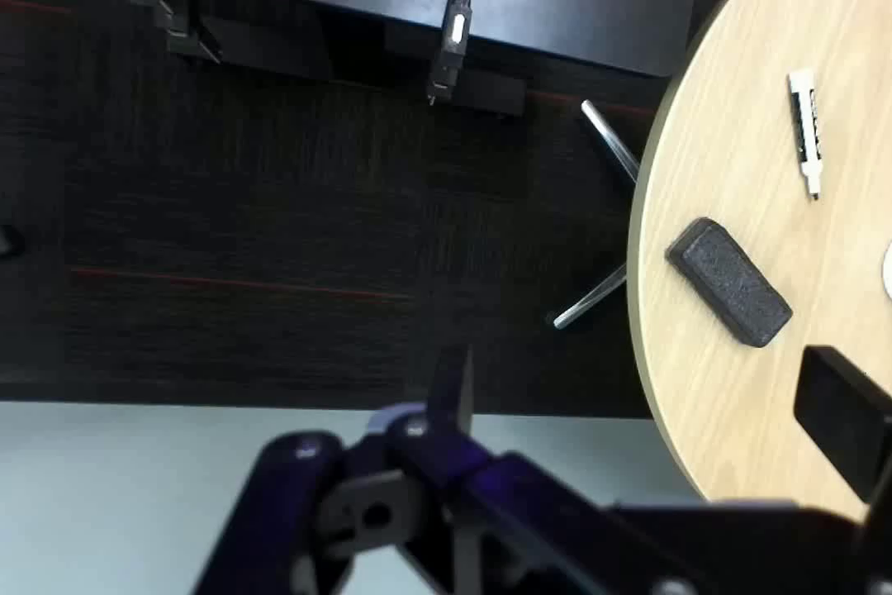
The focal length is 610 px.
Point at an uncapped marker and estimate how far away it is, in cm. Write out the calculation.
Position in the image: (805, 133)
Endpoints: (799, 70), (812, 198)
Size in the image = √((812 - 799)² + (198 - 70)²) = 129 px
Actual size ≈ 11.6 cm
Distance from the camera = focal length · actual size / size in the image = 610 · 11.6 / 129 = 54.9 cm
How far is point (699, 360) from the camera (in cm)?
57.3
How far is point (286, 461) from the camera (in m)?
0.103
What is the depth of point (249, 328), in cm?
115.4
